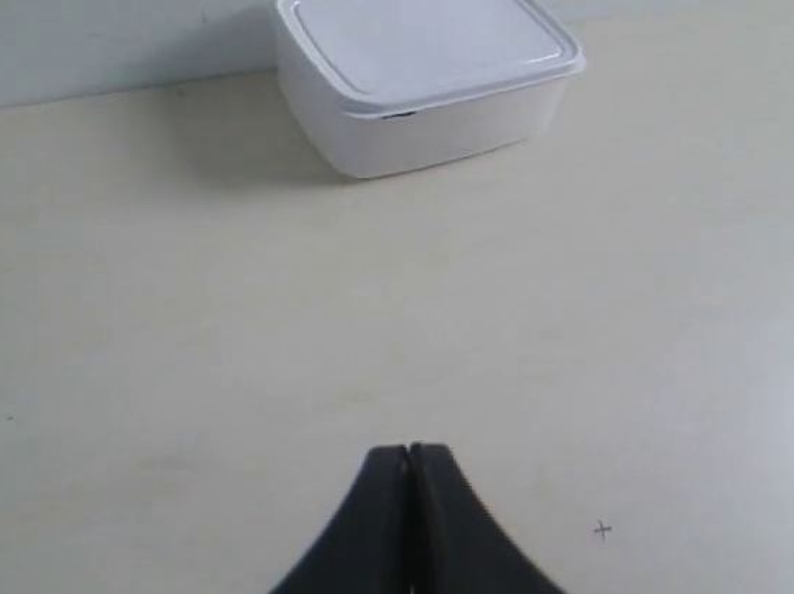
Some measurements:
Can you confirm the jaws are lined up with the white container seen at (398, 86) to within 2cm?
No
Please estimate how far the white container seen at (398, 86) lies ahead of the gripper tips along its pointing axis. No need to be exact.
Approx. 33cm
